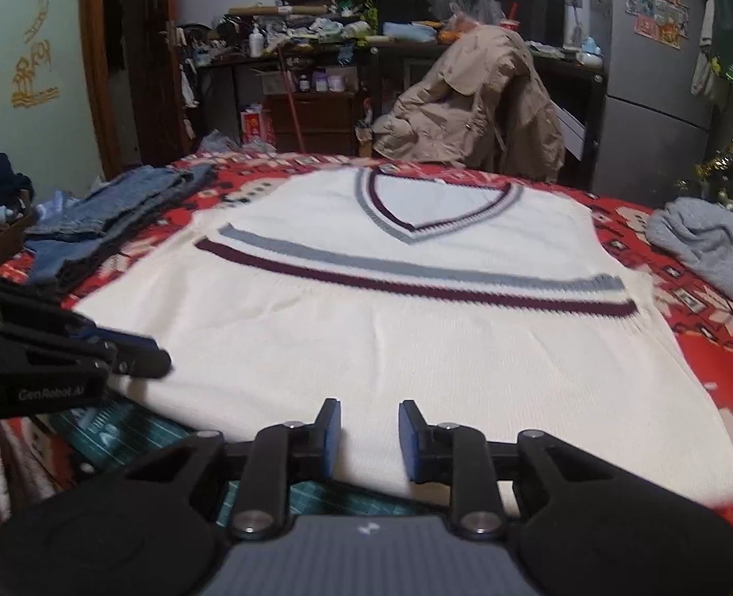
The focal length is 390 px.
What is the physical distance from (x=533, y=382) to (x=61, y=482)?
27.3 cm

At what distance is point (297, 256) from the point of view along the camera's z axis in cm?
31.2

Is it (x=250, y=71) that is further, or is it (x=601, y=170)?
(x=250, y=71)

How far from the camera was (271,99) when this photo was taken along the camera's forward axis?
1.868 metres

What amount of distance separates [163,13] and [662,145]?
2713 millimetres

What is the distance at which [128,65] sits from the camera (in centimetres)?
221.5

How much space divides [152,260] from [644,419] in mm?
388

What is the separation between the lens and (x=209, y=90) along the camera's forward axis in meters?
2.200

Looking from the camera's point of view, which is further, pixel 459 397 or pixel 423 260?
pixel 423 260

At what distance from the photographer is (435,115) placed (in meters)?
1.055

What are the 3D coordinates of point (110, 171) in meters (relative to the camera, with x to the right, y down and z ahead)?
(-1.339, -0.680, 1.643)

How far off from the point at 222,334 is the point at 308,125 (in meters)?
1.872

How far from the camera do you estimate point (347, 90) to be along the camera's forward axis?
5.739 feet

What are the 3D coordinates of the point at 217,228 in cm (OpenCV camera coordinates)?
(-14.6, -6.9, 36.0)

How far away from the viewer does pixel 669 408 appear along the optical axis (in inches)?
6.73

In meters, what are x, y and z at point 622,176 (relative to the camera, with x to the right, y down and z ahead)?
(1.064, -0.521, 1.316)

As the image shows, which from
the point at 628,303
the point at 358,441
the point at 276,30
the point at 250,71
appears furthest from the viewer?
the point at 250,71

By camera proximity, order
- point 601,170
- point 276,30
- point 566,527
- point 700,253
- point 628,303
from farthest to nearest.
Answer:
point 276,30 → point 601,170 → point 700,253 → point 628,303 → point 566,527

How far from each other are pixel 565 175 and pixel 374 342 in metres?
1.649

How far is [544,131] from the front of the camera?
41.69 inches

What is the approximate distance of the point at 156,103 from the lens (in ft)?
7.009

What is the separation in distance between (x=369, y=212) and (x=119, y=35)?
336.0 centimetres
